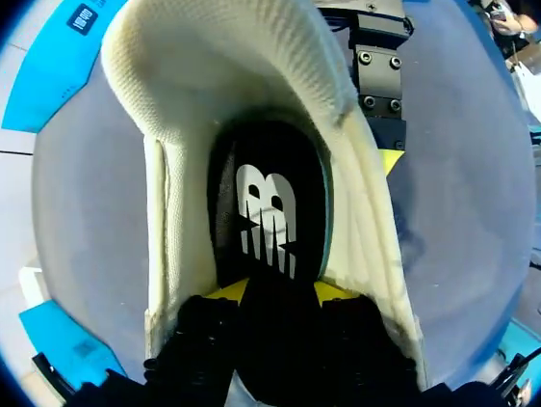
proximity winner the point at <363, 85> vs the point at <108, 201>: The point at <363, 85>.
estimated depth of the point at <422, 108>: 115 mm.
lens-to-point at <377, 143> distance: 69 mm.
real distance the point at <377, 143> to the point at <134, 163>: 185 mm.
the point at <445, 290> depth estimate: 117 mm.
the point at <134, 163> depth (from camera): 152 mm.
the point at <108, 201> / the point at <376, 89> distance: 234 mm.
